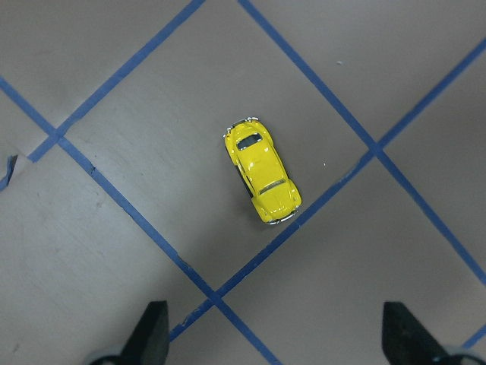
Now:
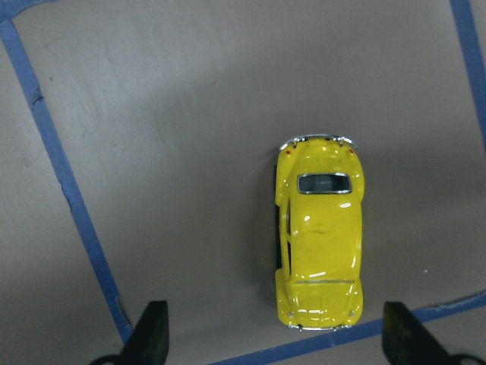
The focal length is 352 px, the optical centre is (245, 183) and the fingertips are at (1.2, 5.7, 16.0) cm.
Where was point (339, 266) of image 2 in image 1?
[274, 174]
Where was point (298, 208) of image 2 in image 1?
[242, 157]
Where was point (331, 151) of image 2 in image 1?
[247, 126]
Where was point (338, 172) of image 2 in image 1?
[254, 133]
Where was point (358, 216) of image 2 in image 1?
[271, 147]
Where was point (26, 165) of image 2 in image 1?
[100, 206]
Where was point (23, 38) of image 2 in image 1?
[73, 142]
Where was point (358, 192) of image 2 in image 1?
[268, 139]
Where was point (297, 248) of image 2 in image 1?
[251, 175]
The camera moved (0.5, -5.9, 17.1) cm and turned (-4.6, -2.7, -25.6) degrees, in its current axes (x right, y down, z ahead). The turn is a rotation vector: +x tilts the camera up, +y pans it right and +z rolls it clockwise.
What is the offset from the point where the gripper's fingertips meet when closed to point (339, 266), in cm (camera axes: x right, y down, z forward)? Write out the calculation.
Match in image 1: (274, 174)
Lens distortion: small
With the camera's turn undone = (274, 174) rotated by (4.6, 2.7, 25.6) degrees = (298, 164)
Shift in y = 164 - 266 = -102 px
Pixels from centre = 164 - 183 = -19 px
Depth = (focal length * move down - pixels from centre * move ahead) / shift = (352 * (-5.9) - (-19) * 17.1) / (-102) = (-2076.8 - (-324.9)) / (-102) = -1751.9 / (-102) = 17.2 cm
Right of the camera = (x - centre x) * depth / focal length = (339 - 245) * 17.2 / 352 = 4.6 cm
Down from the camera = (y - centre y) * depth / focal length = (266 - 183) * 17.2 / 352 = 4.1 cm
From the fingertips = (right, down, depth) - fingertips = (4.6, 4.1, 17.2) - (1.2, 5.7, 16.0) = (3.4, -1.6, 1.2) cm
Would the fingertips close on that exact spot? maybe
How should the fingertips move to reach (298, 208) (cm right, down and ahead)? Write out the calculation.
Match in image 1: (242, 157)
Lens distortion: small
With the camera's turn undone = (242, 157) rotated by (4.6, 2.7, 25.6) degrees = (276, 134)
Shift in y = 134 - 208 = -74 px
Pixels from centre = 134 - 183 = -49 px
Depth = (focal length * move down - pixels from centre * move ahead) / shift = (352 * (-5.9) - (-49) * 17.1) / (-74) = (-2076.8 - (-837.9)) / (-74) = -1238.9 / (-74) = 16.7 cm
Right of the camera = (x - centre x) * depth / focal length = (298 - 245) * 16.7 / 352 = 2.5 cm
Down from the camera = (y - centre y) * depth / focal length = (208 - 183) * 16.7 / 352 = 1.2 cm
From the fingertips = (right, down, depth) - fingertips = (2.5, 1.2, 16.7) - (1.2, 5.7, 16.0) = (1.3, -4.5, 0.7) cm
Would the fingertips close on that exact spot? no
